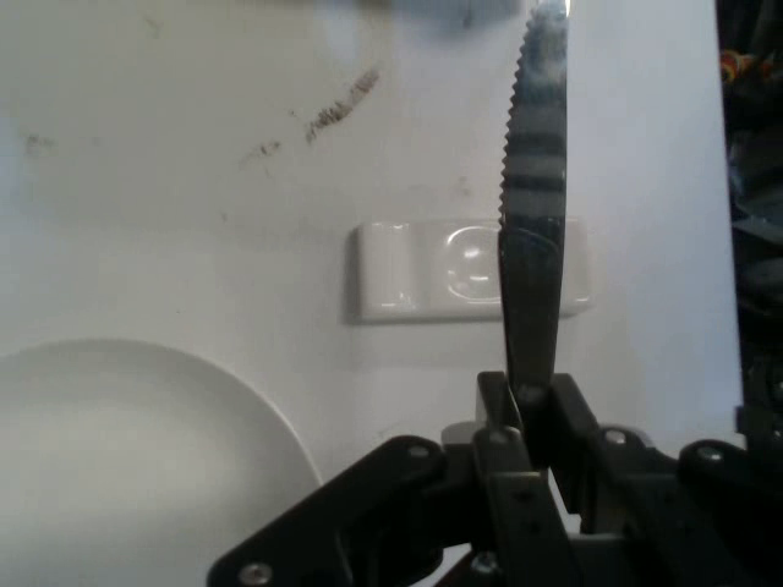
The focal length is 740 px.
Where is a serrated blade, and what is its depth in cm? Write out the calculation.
Pixel: (531, 237)
Edge pixels: (502, 198), (564, 201)
Span in the image = √((564 - 502)² + (201 - 198)²) = 62 px
True span ≈ 1.4 cm
Distance = focal length × true span / span in the image = 740 × 1.4 / 62 = 16.7 cm
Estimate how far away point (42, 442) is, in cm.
28.9
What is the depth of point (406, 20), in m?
0.335
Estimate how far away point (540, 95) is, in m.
0.172
